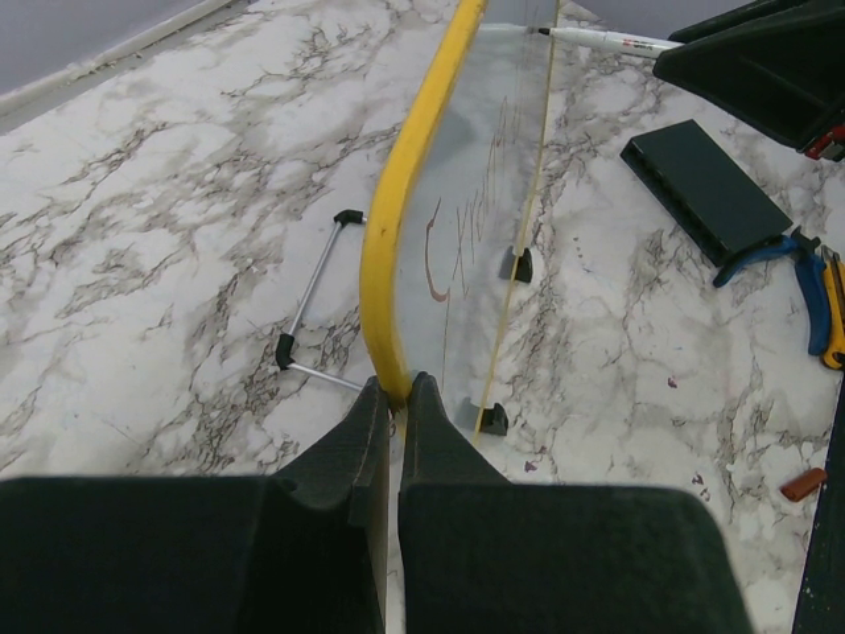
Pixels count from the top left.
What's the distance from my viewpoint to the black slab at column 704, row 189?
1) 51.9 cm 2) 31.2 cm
1

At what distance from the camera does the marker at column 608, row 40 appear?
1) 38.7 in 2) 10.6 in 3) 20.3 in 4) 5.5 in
2

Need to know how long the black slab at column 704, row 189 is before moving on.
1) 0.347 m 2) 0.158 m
2

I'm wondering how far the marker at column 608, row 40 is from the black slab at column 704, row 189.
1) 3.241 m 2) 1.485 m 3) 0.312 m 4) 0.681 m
3

